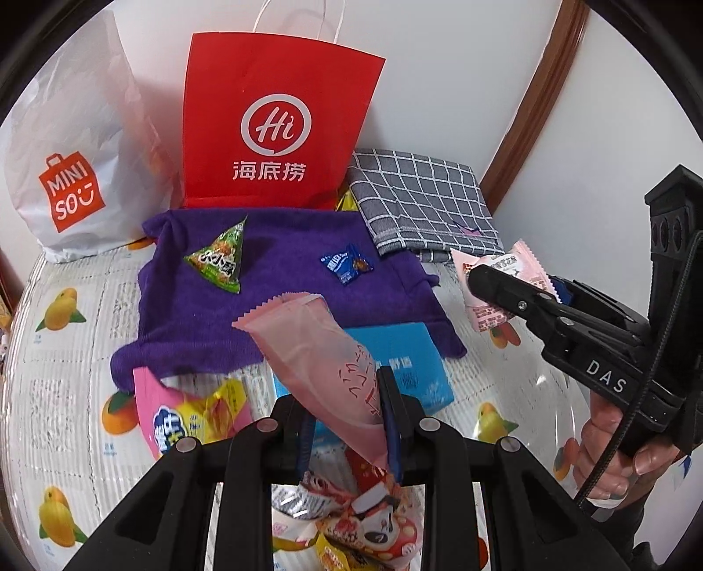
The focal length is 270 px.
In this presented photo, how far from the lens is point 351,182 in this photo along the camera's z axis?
39.9 centimetres

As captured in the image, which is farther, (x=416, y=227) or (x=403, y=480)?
(x=416, y=227)

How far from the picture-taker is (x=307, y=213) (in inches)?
14.36

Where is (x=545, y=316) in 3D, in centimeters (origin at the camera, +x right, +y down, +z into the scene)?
(9.0, 0.5, 9.8)

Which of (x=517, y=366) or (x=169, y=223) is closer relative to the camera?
(x=169, y=223)

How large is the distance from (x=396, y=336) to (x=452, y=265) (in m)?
0.268

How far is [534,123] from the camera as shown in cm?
43.2

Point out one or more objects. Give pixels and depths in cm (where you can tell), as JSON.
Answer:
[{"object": "white plastic shopping bag", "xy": [74, 153]}, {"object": "small blue wrapped candy", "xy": [347, 263], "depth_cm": 34.2}, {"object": "purple towel", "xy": [281, 272], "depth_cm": 32.2}, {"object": "green triangular snack pack", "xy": [219, 259], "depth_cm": 26.0}, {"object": "tall pale-pink plastic snack pouch", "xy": [316, 347], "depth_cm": 9.0}, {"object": "pink-and-yellow chip bag", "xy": [184, 417], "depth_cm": 14.0}]

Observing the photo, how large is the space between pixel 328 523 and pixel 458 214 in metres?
0.540

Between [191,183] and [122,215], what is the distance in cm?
10.0

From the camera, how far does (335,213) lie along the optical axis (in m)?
0.382

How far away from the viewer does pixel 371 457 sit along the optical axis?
3.55 inches

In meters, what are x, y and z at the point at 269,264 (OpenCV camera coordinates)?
(-0.096, -0.051, 0.324)

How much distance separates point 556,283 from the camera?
0.463 feet

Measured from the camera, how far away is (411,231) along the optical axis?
14.91 inches

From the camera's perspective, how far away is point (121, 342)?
20.2 cm

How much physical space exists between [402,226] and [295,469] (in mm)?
356
